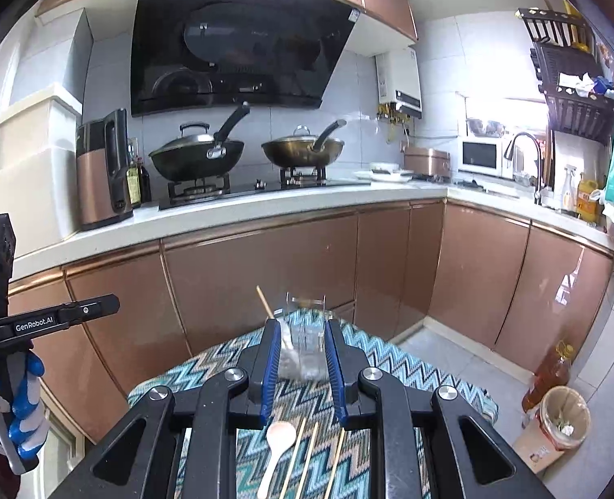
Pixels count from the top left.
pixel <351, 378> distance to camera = 7.2 centimeters.
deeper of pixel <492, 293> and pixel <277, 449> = Pixel <492, 293>.
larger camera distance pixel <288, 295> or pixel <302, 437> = Pixel <288, 295>.
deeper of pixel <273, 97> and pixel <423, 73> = Pixel <423, 73>.
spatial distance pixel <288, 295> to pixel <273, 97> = 88.9 centimeters.
